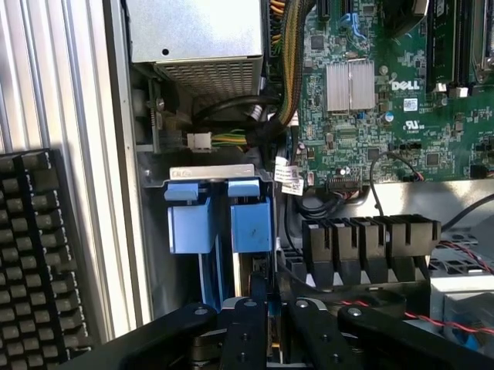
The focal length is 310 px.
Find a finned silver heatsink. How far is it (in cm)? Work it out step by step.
Pixel: (349, 79)
Edges: (349, 62), (350, 110)
Size in the image = sqrt((350 - 349)**2 + (110 - 62)**2) = 48 px
Physical size ~ 4.3 cm
Distance from the camera = focal length * physical size / size in the image = 310 * 4.3 / 48 = 27.8 cm
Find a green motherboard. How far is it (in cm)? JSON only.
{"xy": [440, 130], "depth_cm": 29.1}
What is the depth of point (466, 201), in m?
0.313
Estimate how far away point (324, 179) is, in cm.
29.9
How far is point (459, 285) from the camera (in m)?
0.228
